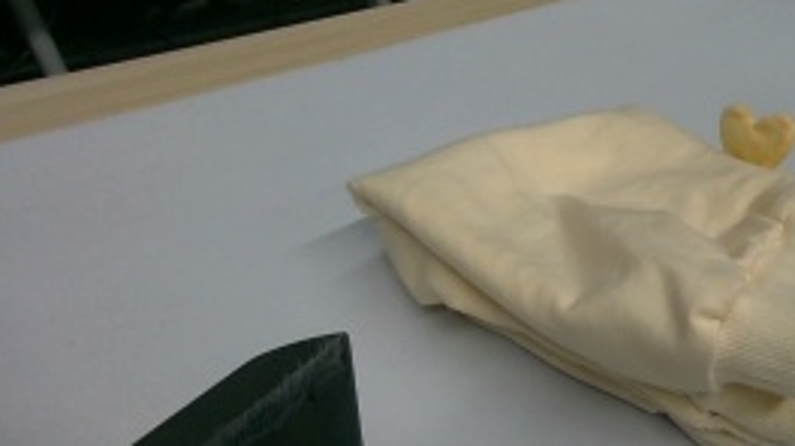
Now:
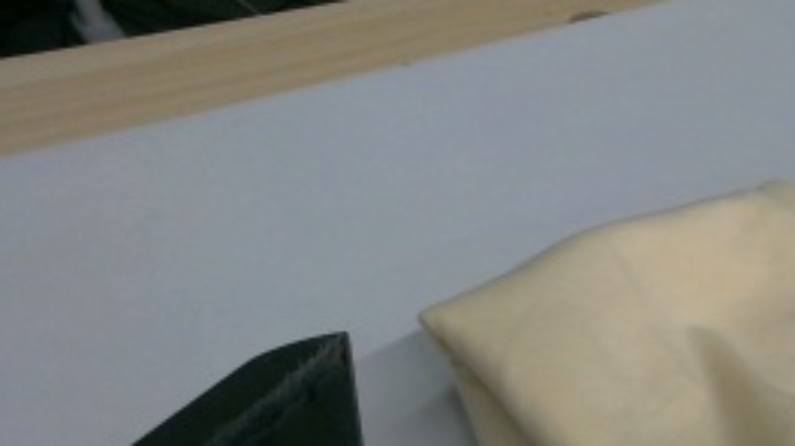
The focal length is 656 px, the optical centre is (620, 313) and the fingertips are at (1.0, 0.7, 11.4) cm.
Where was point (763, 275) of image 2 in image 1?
[608, 159]
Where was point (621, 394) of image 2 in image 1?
[491, 219]
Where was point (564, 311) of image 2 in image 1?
[449, 174]
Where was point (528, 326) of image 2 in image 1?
[422, 181]
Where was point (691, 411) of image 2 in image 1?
[543, 231]
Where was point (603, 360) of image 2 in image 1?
[477, 201]
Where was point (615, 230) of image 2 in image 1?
[493, 134]
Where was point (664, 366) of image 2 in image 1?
[525, 209]
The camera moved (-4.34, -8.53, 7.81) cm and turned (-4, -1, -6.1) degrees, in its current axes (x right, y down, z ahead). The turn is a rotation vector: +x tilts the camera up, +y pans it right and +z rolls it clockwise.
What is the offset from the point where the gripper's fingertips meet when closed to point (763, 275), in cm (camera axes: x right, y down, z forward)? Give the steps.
Match in image 1: (608, 159)
Lens distortion: small
With the camera's turn undone = (608, 159) rotated by (4, 1, 6.1) degrees = (639, 110)
Shift in y = 110 - 275 = -165 px
Pixels from centre = 110 - 313 = -203 px
Depth = (focal length × move down - pixels from centre × move ahead) / shift = (656 × (-8.53) - (-203) × 7.81) / (-165) = (-5595.68 - (-1585.43)) / (-165) = -4010.25 / (-165) = 24.3 cm
Right of the camera = (x - centre x) × depth / focal length = (763 - 620) × 24.3 / 656 = 5.3 cm
Down from the camera = (y - centre y) × depth / focal length = (275 - 313) × 24.3 / 656 = -1.4 cm
From the fingertips = (right, down, depth) - fingertips = (5.3, -1.4, 24.3) - (1.0, 0.7, 11.4) = (4.3, -2.1, 12.9) cm
Between the fingers? no
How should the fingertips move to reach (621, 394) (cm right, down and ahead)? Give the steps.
Match in image 1: (491, 219)
Lens distortion: small
With the camera's turn undone = (491, 219) rotated by (4, 1, 6.1) degrees = (514, 159)
Shift in y = 159 - 394 = -235 px
Pixels from centre = 159 - 313 = -154 px
Depth = (focal length × move down - pixels from centre × move ahead) / shift = (656 × (-8.53) - (-154) × 7.81) / (-235) = (-5595.68 - (-1202.74)) / (-235) = -4392.94 / (-235) = 18.7 cm
Right of the camera = (x - centre x) × depth / focal length = (621 - 620) × 18.7 / 656 = 0.0 cm
Down from the camera = (y - centre y) × depth / focal length = (394 - 313) × 18.7 / 656 = 2.3 cm
From the fingertips = (right, down, depth) - fingertips = (0.0, 2.3, 18.7) - (1.0, 0.7, 11.4) = (-1.0, 1.6, 7.3) cm
Between the fingers? no
